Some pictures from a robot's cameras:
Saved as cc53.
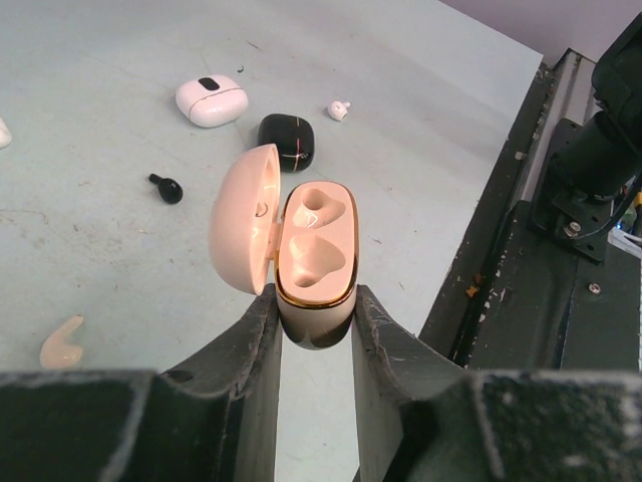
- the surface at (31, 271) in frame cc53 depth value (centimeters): 25
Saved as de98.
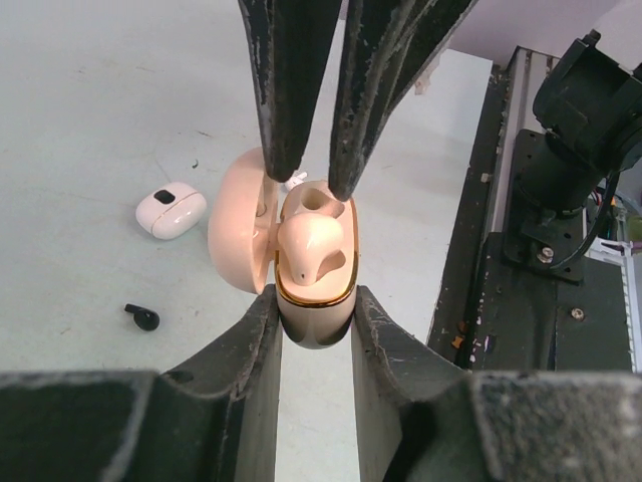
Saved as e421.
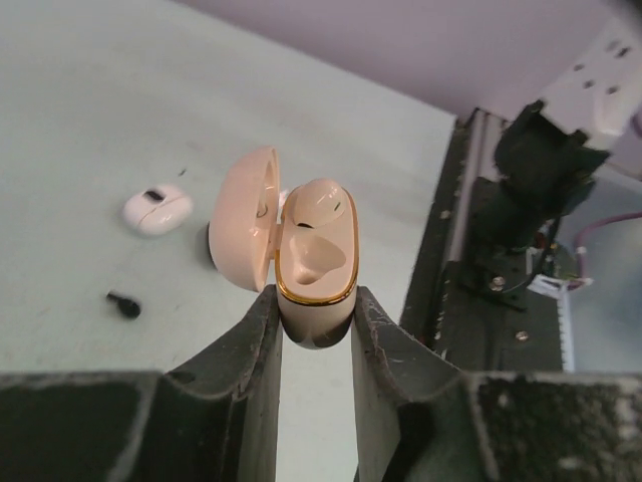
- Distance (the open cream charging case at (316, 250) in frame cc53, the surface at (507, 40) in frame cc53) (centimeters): 61
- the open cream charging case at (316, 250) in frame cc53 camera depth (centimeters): 12
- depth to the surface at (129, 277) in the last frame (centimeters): 34
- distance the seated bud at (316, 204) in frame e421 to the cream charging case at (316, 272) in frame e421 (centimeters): 2
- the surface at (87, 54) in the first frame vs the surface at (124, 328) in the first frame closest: surface at (124, 328) in the first frame
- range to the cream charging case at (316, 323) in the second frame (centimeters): 11
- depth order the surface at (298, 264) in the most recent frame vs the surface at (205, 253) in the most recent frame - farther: surface at (205, 253) in the most recent frame
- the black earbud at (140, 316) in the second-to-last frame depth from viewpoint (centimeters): 30
